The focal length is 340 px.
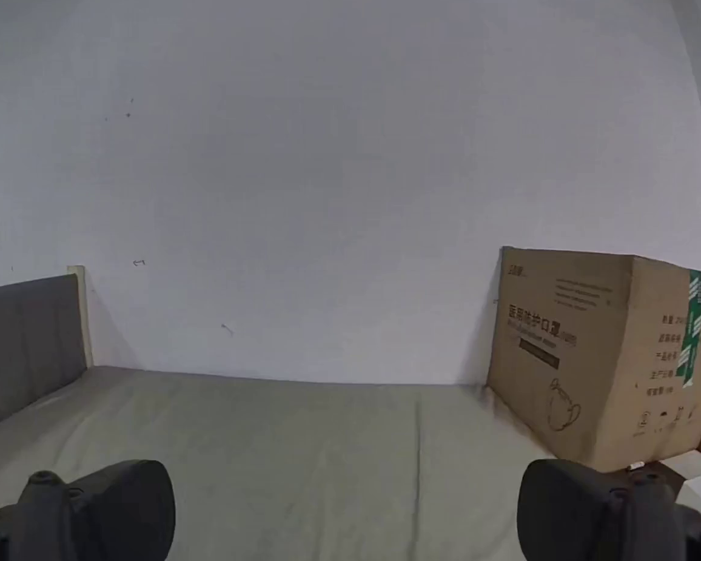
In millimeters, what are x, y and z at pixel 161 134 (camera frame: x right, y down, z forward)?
(-643, -514, 1011)

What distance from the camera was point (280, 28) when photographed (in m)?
0.989

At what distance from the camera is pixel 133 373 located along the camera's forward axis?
1.021 meters

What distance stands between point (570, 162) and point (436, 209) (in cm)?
57.9

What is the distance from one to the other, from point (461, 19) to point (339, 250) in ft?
3.257

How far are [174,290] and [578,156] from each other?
5.028 feet

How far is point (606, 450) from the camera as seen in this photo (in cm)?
56.0

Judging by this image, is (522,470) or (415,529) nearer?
(415,529)

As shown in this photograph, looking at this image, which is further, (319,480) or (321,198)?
(321,198)

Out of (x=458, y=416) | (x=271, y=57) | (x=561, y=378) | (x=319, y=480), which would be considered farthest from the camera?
(x=271, y=57)

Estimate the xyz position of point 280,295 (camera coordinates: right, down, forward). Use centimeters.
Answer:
(-22.5, 4.5, 109.0)

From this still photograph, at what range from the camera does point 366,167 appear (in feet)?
3.489

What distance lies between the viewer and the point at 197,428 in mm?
737

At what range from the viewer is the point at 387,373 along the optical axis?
1.130m

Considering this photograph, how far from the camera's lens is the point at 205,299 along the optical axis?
1.078 m

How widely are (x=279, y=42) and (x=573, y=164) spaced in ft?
3.699

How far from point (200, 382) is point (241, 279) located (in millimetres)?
366

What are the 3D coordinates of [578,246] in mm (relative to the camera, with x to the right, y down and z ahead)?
(845, -141, 1100)

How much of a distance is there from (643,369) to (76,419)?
1.364 metres

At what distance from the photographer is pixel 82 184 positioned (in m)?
1.007

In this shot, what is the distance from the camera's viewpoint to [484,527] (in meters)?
0.458

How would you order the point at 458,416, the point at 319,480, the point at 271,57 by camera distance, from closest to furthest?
the point at 319,480 < the point at 458,416 < the point at 271,57
